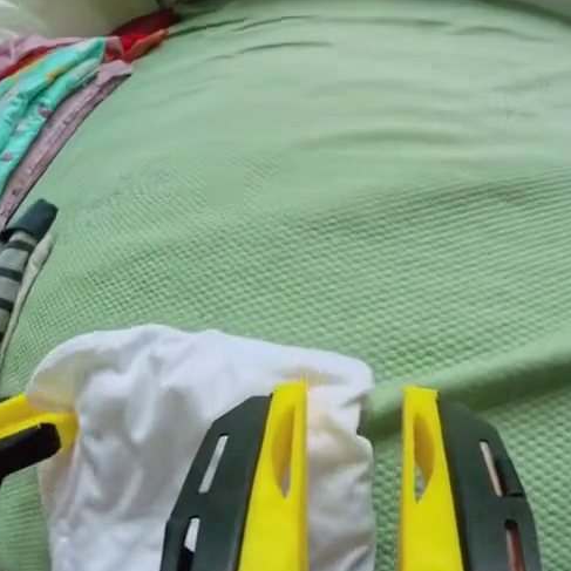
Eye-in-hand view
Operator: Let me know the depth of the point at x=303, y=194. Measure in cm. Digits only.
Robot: 30.4
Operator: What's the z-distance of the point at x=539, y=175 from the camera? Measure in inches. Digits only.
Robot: 10.1
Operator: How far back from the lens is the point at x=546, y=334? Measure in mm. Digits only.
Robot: 180
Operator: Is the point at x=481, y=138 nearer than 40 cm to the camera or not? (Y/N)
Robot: Y
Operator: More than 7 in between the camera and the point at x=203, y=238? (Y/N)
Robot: Y
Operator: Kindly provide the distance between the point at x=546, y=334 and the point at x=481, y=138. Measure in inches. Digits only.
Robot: 8.9
